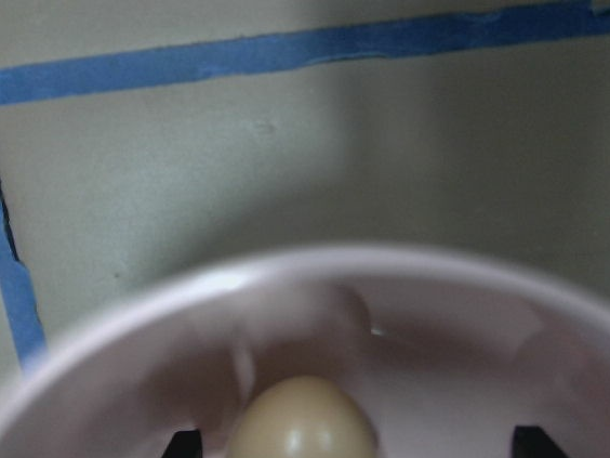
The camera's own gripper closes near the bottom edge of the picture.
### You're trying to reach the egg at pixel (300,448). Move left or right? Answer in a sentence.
To line up with the egg at pixel (300,448), the gripper must shift left.

